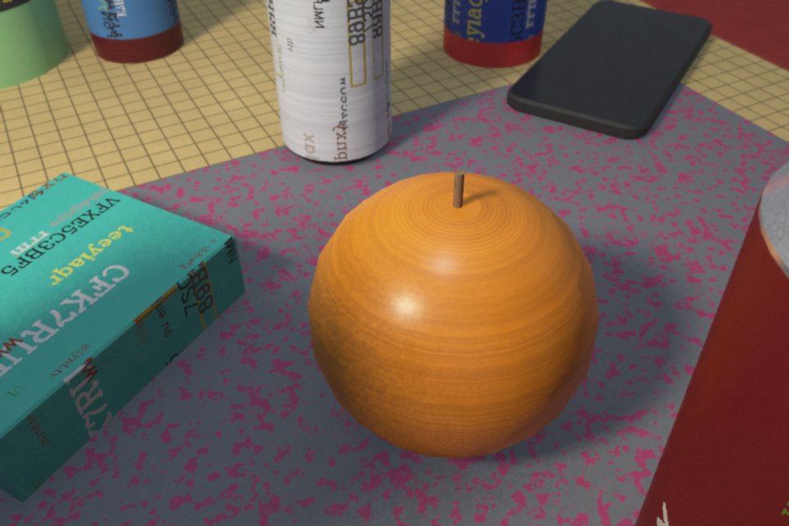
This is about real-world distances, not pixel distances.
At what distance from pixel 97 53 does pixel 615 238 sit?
322 mm

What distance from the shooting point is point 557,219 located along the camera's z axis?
204 millimetres

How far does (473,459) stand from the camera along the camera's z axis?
8.80 inches

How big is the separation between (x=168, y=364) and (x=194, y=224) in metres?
0.051

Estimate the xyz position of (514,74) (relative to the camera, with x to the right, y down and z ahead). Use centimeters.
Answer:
(6.8, -10.7, 42.0)

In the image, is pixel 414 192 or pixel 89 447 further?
pixel 89 447

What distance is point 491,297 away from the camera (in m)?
0.177

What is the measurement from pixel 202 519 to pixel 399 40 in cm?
32.9

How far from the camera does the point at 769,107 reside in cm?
38.9

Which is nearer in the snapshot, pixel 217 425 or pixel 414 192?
pixel 414 192

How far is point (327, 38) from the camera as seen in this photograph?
0.993ft

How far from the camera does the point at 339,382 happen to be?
197mm

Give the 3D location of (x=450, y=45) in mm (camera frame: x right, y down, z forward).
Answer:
(33, -127, 434)

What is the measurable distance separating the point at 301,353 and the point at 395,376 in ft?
0.269

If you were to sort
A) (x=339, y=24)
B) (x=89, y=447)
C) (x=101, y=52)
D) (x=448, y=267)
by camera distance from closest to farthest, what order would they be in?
(x=448, y=267) < (x=89, y=447) < (x=339, y=24) < (x=101, y=52)

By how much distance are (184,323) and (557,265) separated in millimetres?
132

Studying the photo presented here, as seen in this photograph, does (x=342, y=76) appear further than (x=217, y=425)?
Yes

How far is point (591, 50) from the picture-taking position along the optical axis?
422mm

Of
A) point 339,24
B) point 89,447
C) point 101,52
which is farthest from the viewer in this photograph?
point 101,52

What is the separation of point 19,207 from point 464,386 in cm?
19.1

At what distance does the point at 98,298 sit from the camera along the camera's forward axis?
0.238 m

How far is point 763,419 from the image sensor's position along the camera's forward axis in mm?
103

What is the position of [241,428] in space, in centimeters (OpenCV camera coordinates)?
(-4.8, 5.2, 23.3)
